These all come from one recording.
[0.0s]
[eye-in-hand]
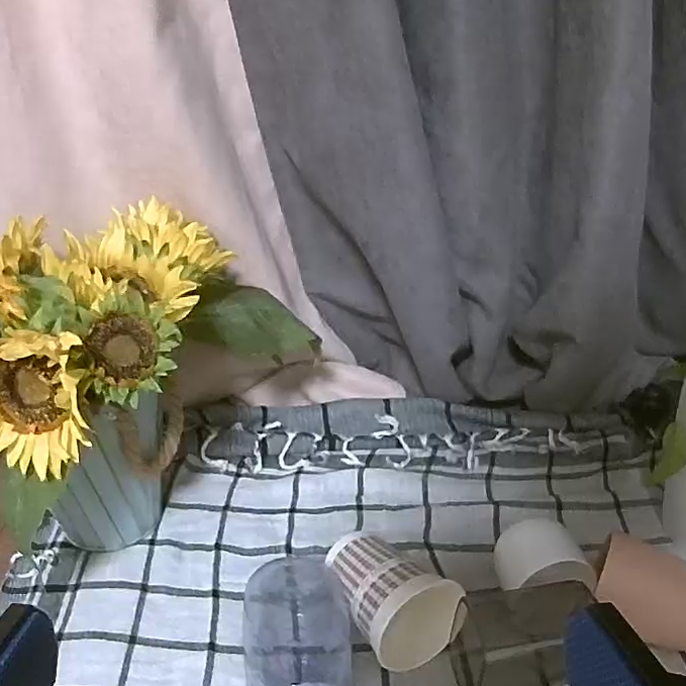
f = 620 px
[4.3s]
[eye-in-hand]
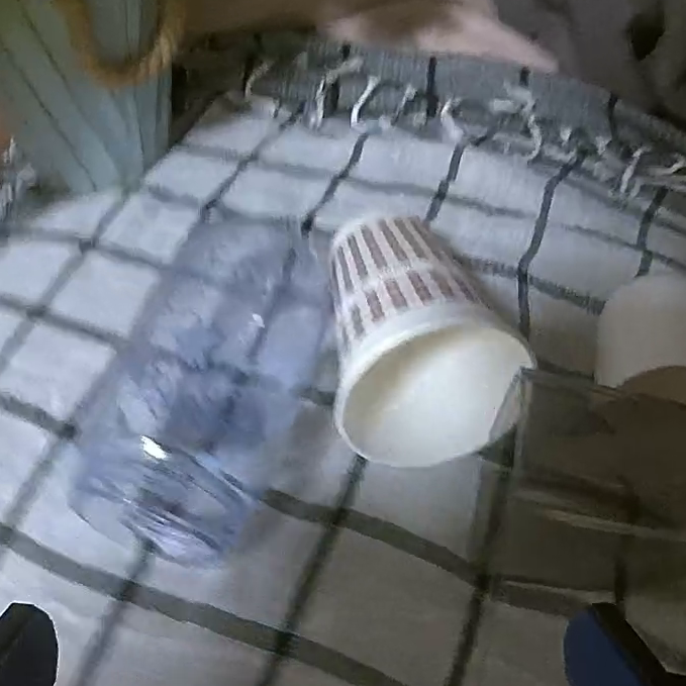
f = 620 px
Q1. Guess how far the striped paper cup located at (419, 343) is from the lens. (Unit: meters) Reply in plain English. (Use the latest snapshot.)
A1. The distance from the camera to the striped paper cup located at (419, 343) comes out to 0.193 m.

